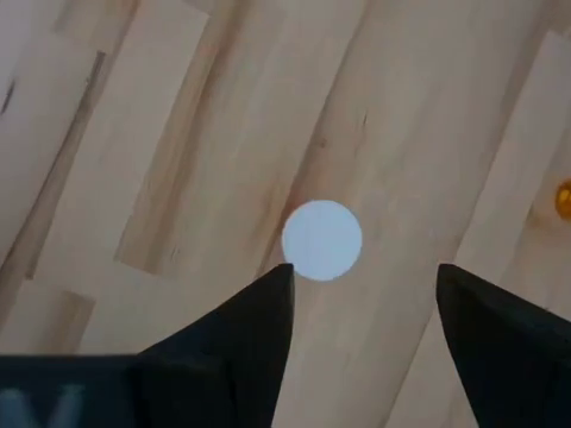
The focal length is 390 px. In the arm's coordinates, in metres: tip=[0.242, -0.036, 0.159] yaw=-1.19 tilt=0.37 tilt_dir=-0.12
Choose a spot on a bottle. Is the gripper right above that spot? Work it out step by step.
Bottle: at (322, 239)
Where the gripper would land: (320, 248)
Gap right in the picture ~ 0.002 m
Gap up in the picture ~ 0.005 m
Picture right, in the arm's axes = (cos(yaw), sin(yaw)) = (cos(-1.19), sin(-1.19)) = (0.372, -0.928)
Picture up, in the arm's axes = (-sin(yaw), cos(yaw)) = (0.928, 0.372)
Move = gap right * picture right + gap up * picture up = 0.002 * (0.372, -0.928) + 0.005 * (0.928, 0.372) = (0.005, 0.000) m
New position = tip + move = (0.242, -0.036) + (0.005, 0.000) = (0.247, -0.036) m
Distance to move = sqrt(0.005**2 + 0.000**2) = 0.005 m
Lined up (within 0.02 m)? 0.005 < 0.02, so yes
